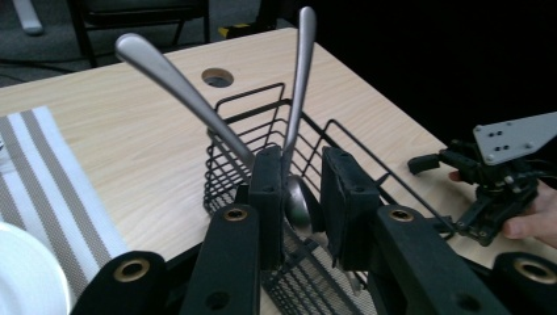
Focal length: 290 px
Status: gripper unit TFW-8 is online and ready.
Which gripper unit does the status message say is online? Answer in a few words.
Unit TFW-8
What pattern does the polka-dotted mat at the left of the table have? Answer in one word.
Stripes
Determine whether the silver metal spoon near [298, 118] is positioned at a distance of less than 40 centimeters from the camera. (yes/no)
yes
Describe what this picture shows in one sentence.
A dark gripper reaches over a black wire basket with metal utensils on a light wooden table, with a placemat and a white dish at the left and a hand near another device at the right.
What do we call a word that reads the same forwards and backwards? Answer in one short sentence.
It is called a palindrome.
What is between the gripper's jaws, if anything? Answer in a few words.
A metal spoon
